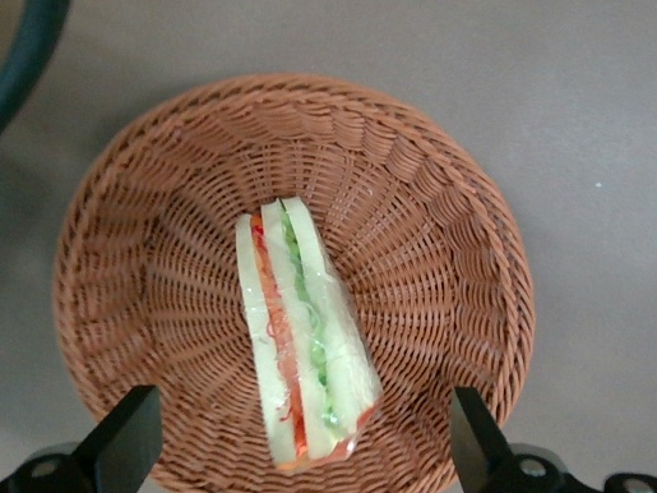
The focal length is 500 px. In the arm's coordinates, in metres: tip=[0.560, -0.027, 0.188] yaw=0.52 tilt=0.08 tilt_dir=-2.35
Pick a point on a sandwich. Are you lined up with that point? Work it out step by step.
Sandwich: pixel (299, 323)
Spot straight below the gripper: (341, 283)
Offset right in the image: about -0.021 m
Offset up in the image: about -0.017 m
Image right, in the arm's axes = (cos(yaw), sin(yaw)) = (cos(0.52), sin(0.52)) = (0.868, 0.497)
Image up, in the arm's axes = (-sin(yaw), cos(yaw)) = (-0.497, 0.868)
Move = offset right * image right + offset up * image up = -0.021 * (0.868, 0.497) + (-0.017) * (-0.497, 0.868) = (-0.010, -0.025) m
Target = tip + move = (0.560, -0.027) + (-0.010, -0.025) = (0.550, -0.052) m
Distance to move = sqrt((-0.010)^2 + (-0.025)^2) = 0.027 m
Lined up (within 0.02 m)? 0.027 >= 0.02, so no
